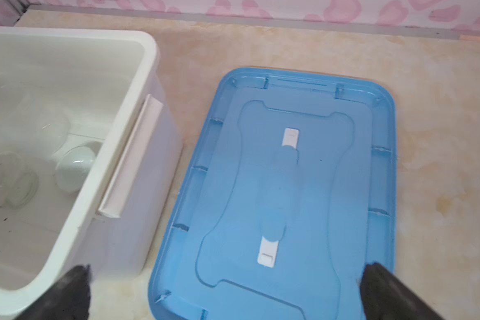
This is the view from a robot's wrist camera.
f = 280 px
<question>Relative to where the hand is now, is the white bin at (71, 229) left or right?</question>
<answer>left</answer>
<question>Left of the end effector or right of it, where's the flasks?</question>
<answer>left</answer>
